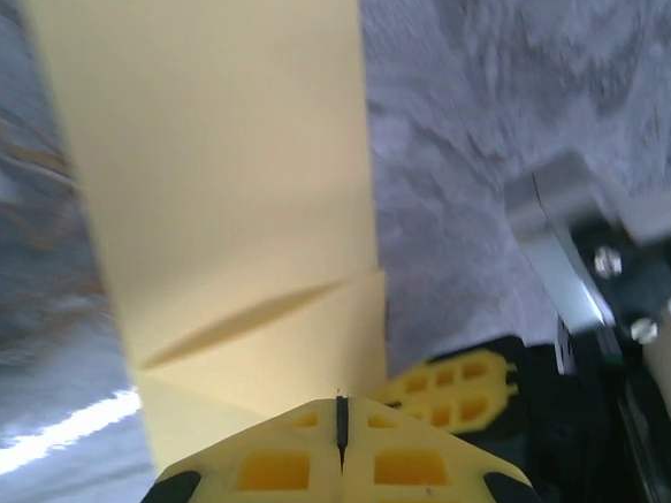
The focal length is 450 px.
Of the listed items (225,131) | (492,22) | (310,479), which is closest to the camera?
(310,479)

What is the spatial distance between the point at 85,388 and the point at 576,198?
0.13 m

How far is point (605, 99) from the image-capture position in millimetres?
324

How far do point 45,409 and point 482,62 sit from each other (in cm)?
21.0

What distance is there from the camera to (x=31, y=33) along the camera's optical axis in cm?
9.1

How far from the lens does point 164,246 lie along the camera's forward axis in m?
0.12

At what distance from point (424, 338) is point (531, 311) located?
115 mm

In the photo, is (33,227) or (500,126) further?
(500,126)

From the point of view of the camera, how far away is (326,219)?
0.15 metres

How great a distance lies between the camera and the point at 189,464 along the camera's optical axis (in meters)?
0.07

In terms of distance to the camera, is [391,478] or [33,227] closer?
[391,478]

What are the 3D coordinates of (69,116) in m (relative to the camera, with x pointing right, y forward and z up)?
(-0.058, 0.098, 0.029)

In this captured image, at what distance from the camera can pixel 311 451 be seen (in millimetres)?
69

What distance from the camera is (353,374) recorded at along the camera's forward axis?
177 mm

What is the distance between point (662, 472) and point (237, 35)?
157mm

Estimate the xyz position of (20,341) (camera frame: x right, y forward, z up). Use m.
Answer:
(-0.069, 0.098, -0.020)

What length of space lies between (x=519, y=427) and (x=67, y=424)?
4.75 inches

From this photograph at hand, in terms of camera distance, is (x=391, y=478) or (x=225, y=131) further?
(x=225, y=131)

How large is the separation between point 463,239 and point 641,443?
4.57 inches

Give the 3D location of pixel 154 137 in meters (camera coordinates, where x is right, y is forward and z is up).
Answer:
(-0.045, 0.111, 0.028)

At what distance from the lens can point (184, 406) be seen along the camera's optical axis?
5.03 inches

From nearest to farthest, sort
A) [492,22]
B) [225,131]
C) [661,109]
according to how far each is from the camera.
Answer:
[225,131] → [492,22] → [661,109]

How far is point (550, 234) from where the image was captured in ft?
0.37
